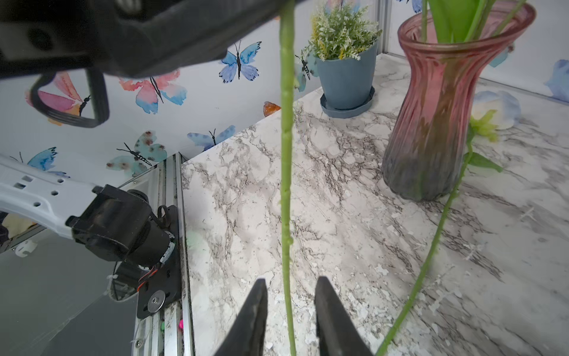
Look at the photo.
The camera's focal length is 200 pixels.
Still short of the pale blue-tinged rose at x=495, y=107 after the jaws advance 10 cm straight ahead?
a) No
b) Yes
b) Yes
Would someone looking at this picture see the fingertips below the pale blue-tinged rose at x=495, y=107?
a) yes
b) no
a) yes
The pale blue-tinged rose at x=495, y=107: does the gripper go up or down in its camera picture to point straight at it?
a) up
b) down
a) up
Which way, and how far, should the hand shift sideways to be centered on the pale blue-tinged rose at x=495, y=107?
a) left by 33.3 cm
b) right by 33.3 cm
b) right by 33.3 cm
